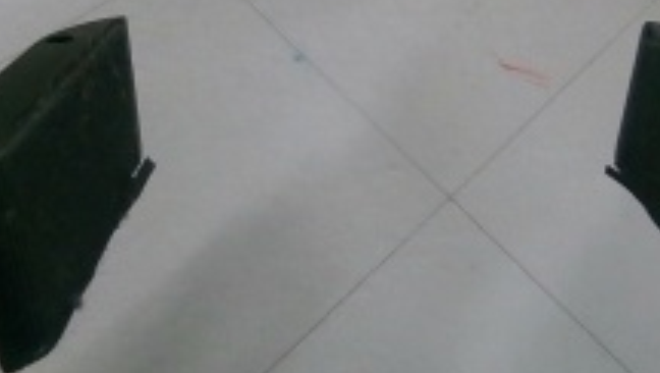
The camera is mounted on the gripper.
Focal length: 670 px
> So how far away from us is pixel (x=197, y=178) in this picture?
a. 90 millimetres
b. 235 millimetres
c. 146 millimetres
c.
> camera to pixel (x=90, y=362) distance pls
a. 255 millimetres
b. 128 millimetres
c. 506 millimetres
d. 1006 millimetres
b.
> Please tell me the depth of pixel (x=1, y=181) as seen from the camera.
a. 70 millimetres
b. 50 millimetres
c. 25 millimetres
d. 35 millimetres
a.
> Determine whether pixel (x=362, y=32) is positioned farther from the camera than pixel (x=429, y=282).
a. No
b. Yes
b.
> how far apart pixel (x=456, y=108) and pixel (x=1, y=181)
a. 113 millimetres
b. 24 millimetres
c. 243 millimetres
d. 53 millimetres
a.
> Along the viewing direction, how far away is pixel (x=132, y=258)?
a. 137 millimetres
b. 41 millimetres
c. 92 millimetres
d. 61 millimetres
a.
